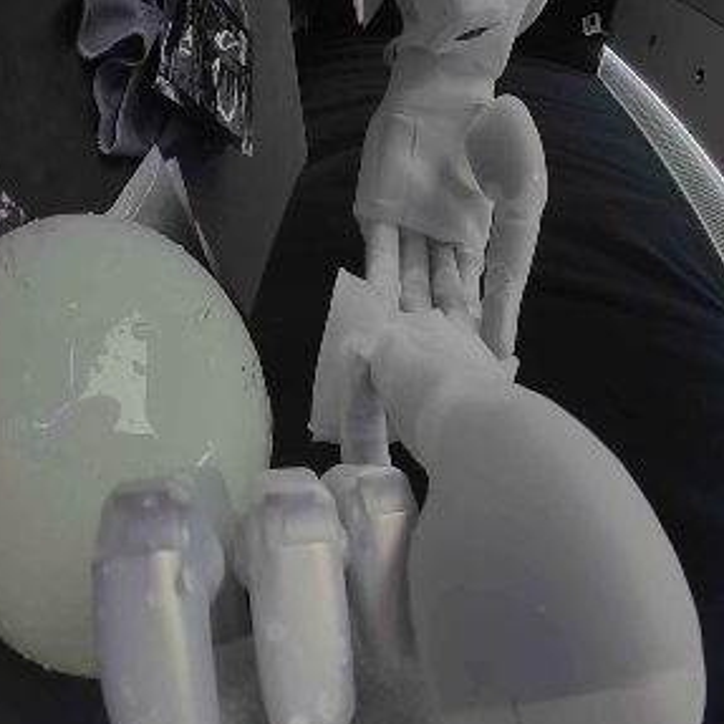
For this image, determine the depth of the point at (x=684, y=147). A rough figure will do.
Roughly 48 inches.
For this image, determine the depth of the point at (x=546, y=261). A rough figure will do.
Roughly 37 inches.
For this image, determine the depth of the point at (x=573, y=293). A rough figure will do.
Roughly 35 inches.
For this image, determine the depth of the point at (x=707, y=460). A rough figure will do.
Roughly 24 inches.
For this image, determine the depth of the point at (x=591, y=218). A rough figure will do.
Roughly 42 inches.
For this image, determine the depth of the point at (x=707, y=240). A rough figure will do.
Roughly 42 inches.
